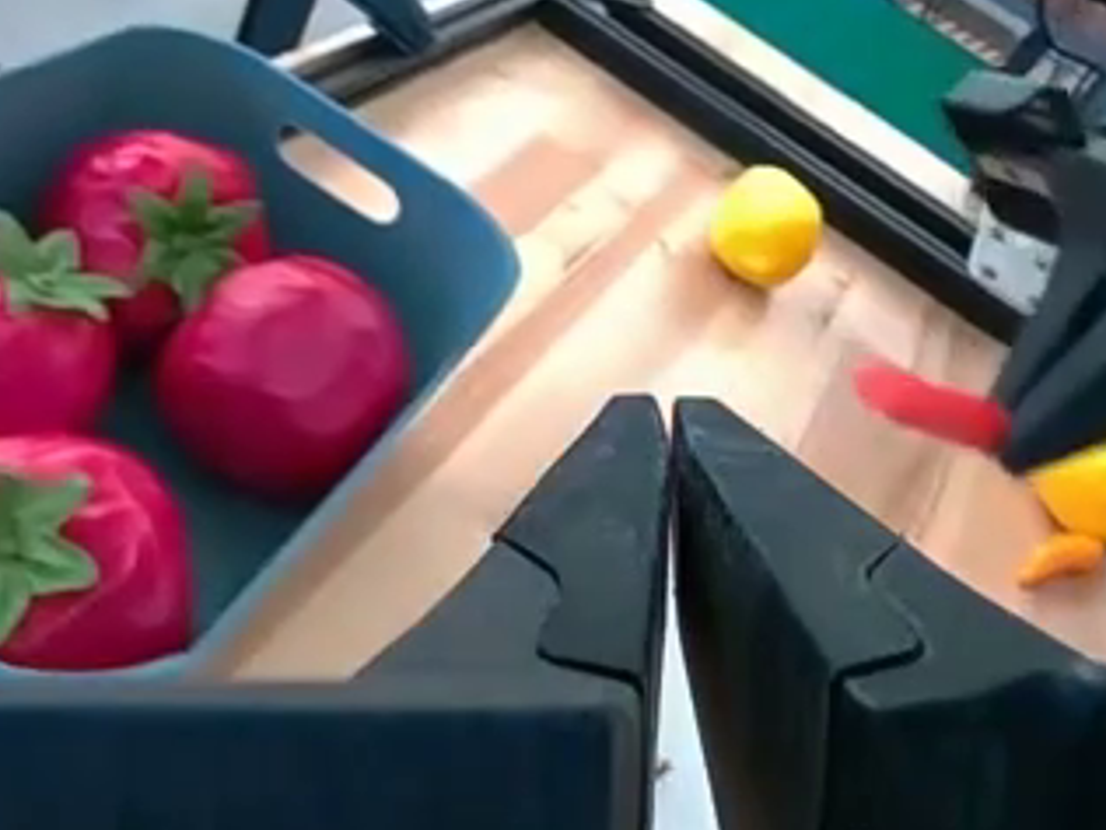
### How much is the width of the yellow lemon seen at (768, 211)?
about 53 millimeters

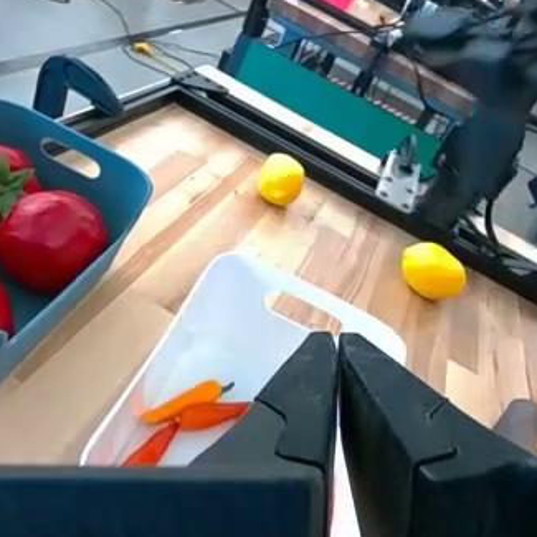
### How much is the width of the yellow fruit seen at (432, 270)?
about 70 millimeters

